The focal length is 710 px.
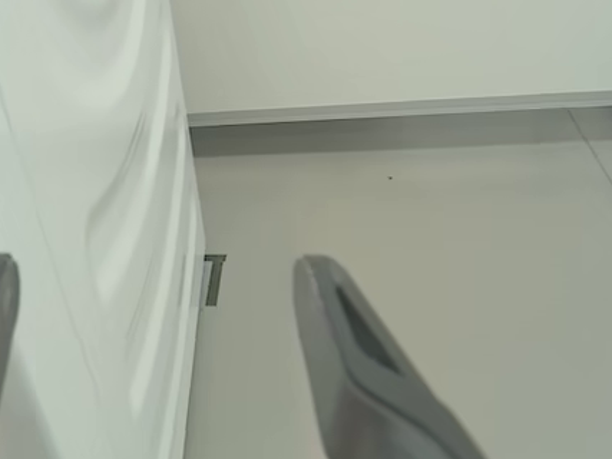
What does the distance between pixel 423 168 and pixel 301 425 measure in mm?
423

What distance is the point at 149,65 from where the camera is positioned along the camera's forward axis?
0.538m

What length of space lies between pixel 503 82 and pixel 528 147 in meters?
0.114

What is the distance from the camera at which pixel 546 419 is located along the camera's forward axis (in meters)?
0.646

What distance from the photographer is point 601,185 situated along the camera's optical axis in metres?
0.906

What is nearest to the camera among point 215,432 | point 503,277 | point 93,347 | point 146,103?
point 93,347

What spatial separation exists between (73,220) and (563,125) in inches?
32.59

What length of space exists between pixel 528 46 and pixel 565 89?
76 mm

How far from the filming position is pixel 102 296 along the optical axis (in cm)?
36.1

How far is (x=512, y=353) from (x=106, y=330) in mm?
452

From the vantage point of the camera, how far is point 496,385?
67.4 centimetres

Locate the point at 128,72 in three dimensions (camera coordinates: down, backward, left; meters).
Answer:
(-0.105, -0.449, 0.116)

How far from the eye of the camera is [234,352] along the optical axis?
69.9 centimetres

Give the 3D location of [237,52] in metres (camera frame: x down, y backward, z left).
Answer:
(-0.213, -0.851, 0.087)

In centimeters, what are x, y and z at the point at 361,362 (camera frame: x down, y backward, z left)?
(1.7, -9.4, -0.6)

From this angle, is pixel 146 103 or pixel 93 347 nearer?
pixel 93 347

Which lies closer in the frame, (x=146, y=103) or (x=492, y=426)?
(x=146, y=103)

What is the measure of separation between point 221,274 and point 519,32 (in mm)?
423

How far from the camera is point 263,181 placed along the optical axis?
3.062ft

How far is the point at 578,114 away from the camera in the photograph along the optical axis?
103.6 centimetres

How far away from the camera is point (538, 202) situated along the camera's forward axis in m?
0.886

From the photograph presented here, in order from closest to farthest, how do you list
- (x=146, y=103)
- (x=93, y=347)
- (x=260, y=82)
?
(x=93, y=347), (x=146, y=103), (x=260, y=82)
